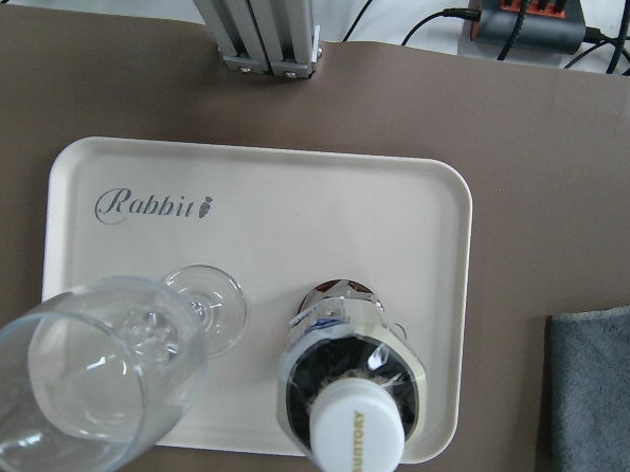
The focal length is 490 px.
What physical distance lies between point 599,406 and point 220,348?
28.2 cm

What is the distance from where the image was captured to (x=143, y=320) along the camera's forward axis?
0.202 metres

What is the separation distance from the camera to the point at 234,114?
1.212 ft

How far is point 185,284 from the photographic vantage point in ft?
1.207

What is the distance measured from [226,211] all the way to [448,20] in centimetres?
28.2

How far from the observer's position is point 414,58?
1.204ft

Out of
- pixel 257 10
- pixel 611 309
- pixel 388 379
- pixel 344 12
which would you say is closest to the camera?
pixel 388 379

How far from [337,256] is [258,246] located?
2.34 inches

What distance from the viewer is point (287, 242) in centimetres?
36.8

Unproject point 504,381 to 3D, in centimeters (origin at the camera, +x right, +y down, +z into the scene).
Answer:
(14.2, 10.9, 36.5)

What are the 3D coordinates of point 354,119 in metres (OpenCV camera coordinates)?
(0.029, -0.088, 0.368)

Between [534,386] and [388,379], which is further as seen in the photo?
[534,386]

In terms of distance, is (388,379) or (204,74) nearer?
(388,379)

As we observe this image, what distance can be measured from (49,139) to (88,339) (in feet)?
0.821

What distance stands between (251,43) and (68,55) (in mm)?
155

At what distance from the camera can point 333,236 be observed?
367 mm

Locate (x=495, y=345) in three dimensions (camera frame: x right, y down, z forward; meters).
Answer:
(0.135, 0.082, 0.365)

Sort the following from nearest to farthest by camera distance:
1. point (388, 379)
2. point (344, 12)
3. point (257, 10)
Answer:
1. point (388, 379)
2. point (257, 10)
3. point (344, 12)

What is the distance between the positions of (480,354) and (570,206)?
0.129 metres

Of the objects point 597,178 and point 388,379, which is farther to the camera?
point 597,178

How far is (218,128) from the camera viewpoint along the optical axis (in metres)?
0.370

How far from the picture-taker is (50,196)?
36.5cm

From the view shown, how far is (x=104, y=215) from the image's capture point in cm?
37.1
